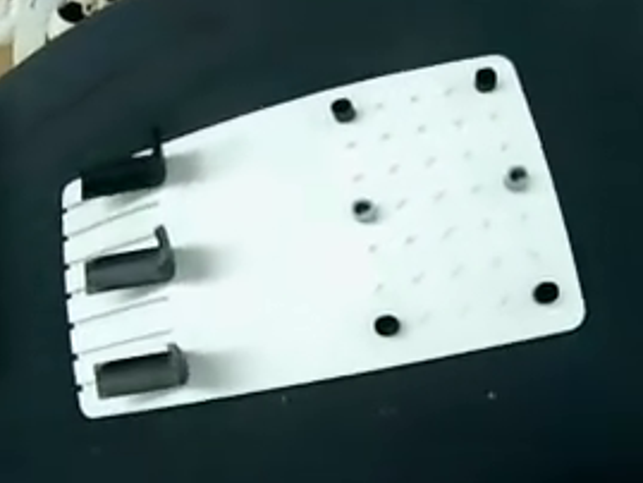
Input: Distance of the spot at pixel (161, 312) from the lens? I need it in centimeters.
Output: 28.3
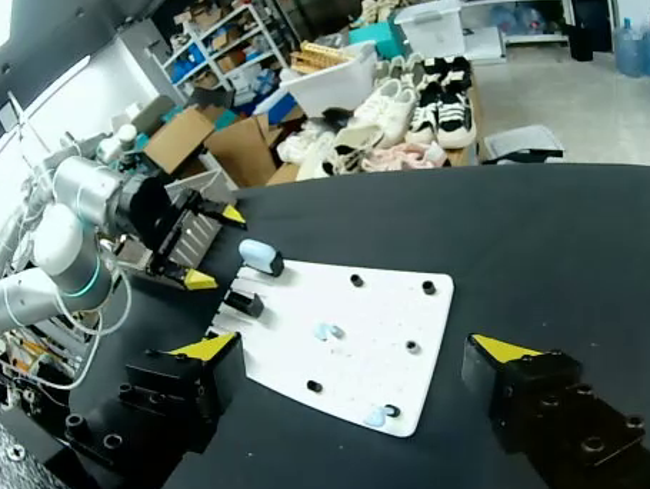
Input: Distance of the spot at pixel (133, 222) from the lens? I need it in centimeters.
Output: 31.7
